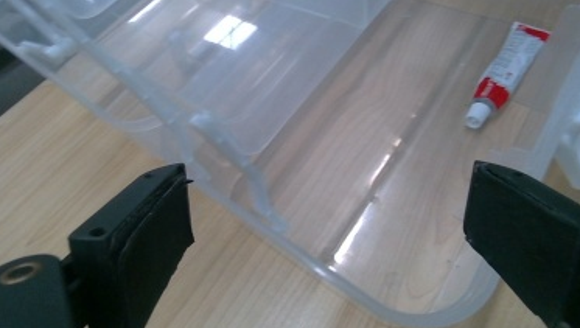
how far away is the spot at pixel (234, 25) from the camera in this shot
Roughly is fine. 39 cm
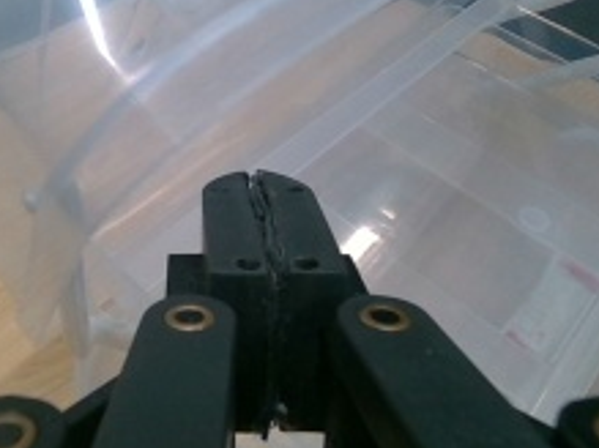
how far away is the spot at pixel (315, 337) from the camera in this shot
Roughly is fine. 9 cm
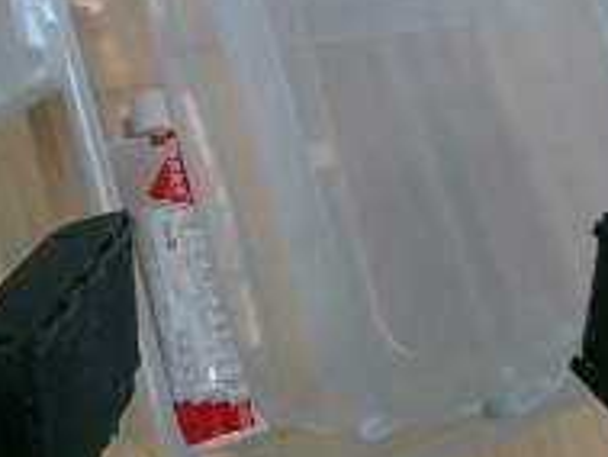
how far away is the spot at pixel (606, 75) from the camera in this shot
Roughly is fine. 36 cm
